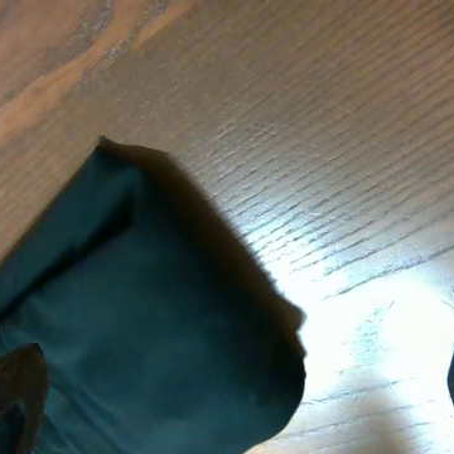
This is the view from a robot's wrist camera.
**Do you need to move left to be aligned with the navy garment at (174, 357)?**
Yes

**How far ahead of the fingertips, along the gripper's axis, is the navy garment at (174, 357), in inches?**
4.2

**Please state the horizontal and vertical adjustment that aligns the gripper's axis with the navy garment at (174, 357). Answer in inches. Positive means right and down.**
(-1.6, 3.6)

